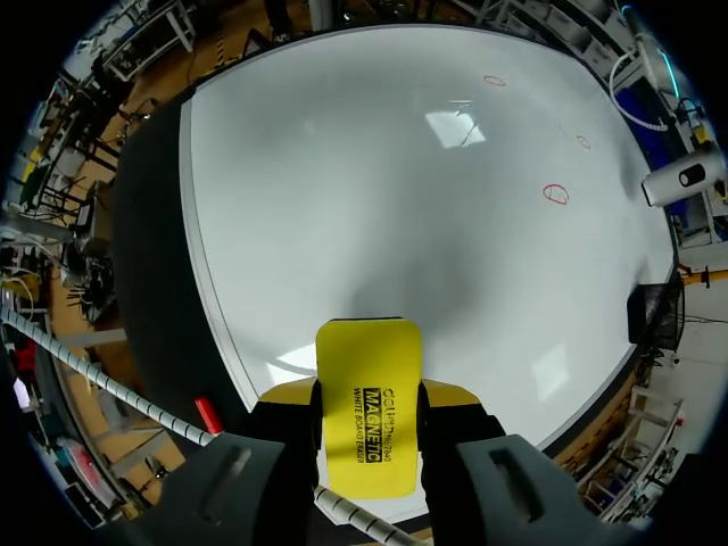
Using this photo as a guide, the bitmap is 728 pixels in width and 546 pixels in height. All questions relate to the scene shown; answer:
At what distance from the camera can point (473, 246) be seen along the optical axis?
0.18 metres

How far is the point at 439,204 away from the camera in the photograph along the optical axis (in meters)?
0.18

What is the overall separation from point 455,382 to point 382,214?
0.14 metres

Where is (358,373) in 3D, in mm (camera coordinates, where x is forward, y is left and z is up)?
(94, 5, -40)

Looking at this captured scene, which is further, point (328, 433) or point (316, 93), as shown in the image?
point (316, 93)

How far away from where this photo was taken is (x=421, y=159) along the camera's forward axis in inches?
7.14

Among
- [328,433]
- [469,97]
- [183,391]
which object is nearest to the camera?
[328,433]

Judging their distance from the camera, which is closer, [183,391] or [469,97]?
[183,391]

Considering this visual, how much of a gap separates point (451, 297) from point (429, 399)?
105 millimetres

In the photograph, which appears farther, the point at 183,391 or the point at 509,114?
the point at 509,114

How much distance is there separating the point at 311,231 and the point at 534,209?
0.20 m

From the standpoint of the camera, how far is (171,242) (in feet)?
0.56

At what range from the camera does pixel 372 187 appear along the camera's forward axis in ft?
0.58

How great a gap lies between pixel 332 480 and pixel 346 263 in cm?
14.1

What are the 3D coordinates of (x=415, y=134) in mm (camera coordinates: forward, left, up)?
(183, -41, 127)

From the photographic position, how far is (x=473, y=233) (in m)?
0.18

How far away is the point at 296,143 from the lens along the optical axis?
17.9cm

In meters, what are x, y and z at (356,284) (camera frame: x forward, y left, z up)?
(0.173, 0.010, -0.005)

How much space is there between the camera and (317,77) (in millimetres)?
185

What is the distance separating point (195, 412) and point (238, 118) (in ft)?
0.99

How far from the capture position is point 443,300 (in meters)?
0.17

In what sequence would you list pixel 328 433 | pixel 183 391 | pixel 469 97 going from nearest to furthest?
pixel 328 433 → pixel 183 391 → pixel 469 97

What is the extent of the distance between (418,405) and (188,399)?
0.22 metres
